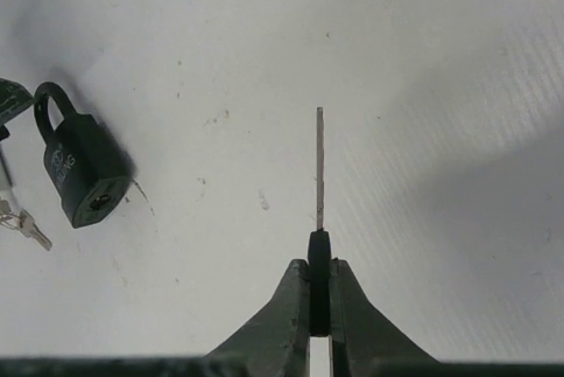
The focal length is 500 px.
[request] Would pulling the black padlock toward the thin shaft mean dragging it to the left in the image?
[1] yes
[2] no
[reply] 2
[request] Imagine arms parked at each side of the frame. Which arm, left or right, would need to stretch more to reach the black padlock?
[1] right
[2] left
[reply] 1
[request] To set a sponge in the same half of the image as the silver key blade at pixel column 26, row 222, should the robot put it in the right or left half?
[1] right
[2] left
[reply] 2
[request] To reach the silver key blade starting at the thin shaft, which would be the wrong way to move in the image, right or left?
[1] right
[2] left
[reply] 1
